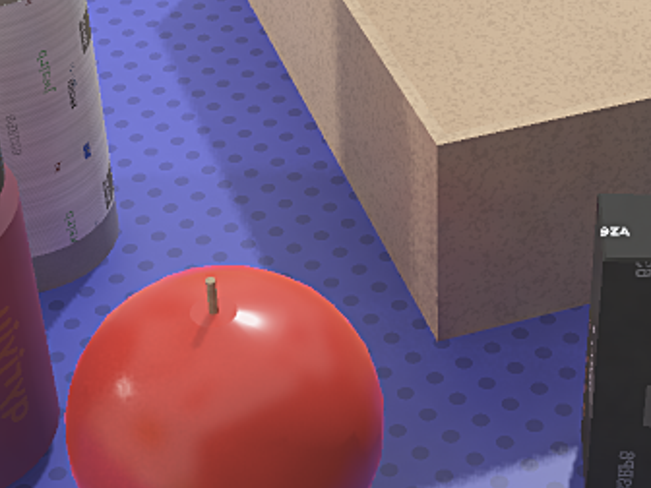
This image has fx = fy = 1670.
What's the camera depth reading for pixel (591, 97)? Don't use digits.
Sixty-one centimetres

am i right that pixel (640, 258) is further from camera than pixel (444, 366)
No

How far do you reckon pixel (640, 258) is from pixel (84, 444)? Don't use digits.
Fourteen centimetres

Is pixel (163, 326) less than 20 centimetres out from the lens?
No

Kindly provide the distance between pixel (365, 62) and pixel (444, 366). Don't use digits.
Ten centimetres

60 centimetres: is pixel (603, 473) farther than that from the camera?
No

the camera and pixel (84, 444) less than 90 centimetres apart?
Yes

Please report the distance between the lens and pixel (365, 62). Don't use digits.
Fifty-three centimetres

